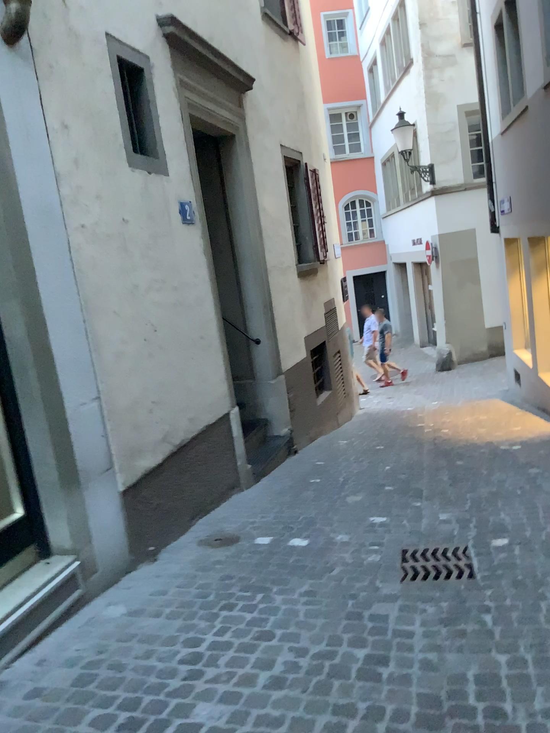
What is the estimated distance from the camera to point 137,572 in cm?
327

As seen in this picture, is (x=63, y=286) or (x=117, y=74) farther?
(x=117, y=74)

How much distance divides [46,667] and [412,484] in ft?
10.2

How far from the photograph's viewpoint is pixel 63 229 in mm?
3045

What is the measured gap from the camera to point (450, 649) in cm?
237

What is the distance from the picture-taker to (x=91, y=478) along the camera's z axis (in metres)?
3.10

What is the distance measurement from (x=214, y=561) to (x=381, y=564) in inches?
35.9

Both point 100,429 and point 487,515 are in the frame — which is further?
point 487,515

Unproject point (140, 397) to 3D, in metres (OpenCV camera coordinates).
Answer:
(-0.80, 0.24, 3.66)

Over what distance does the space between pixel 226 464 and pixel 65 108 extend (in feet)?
8.96

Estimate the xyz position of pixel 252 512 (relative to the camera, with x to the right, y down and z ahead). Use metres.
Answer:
(-0.15, 1.08, 4.28)

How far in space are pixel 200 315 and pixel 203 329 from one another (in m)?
0.11

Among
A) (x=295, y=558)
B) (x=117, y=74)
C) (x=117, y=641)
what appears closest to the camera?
(x=117, y=641)

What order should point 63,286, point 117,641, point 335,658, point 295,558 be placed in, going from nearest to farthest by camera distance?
point 335,658 < point 117,641 < point 63,286 < point 295,558

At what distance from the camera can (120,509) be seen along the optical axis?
3.40m

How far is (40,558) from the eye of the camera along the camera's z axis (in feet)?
9.50

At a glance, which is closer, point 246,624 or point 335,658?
point 335,658

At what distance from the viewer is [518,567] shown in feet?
10.1

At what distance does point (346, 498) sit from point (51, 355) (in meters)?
2.54

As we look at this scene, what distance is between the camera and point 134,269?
369 centimetres

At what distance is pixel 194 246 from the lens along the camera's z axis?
4.54 m

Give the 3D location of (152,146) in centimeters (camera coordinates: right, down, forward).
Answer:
(-82, -143, 409)

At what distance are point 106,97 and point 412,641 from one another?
3.27 meters
